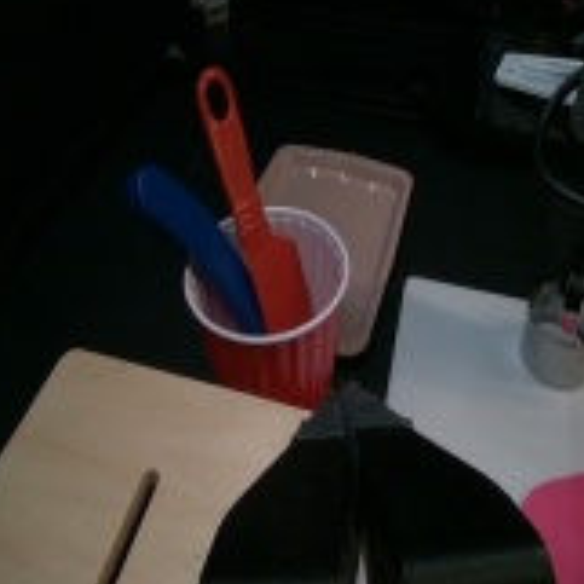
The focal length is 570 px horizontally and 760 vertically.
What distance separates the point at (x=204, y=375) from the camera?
~16.0in
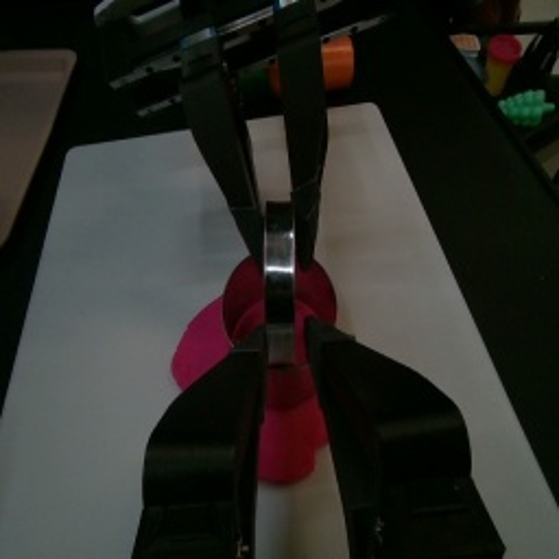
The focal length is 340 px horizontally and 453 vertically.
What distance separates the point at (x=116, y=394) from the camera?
~6.6in
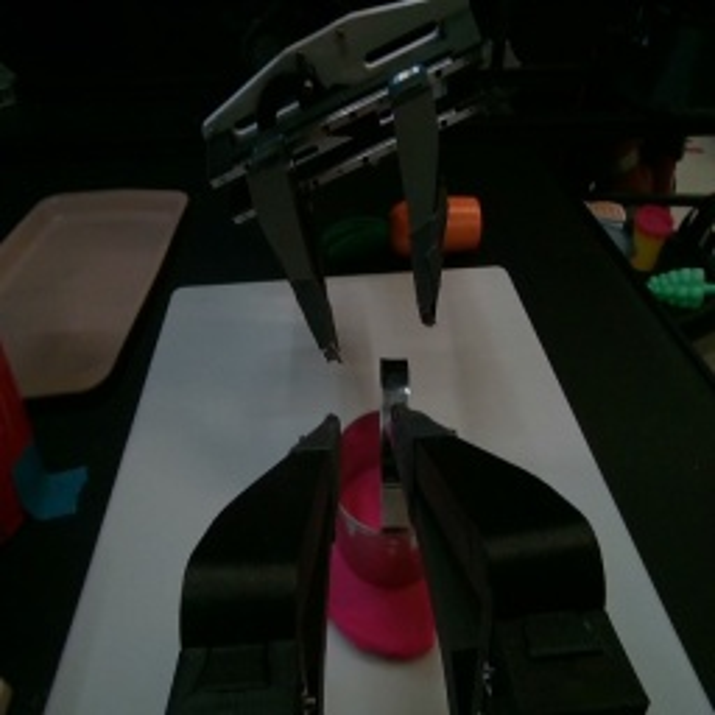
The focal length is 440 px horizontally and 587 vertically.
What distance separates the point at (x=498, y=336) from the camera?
~11.2in
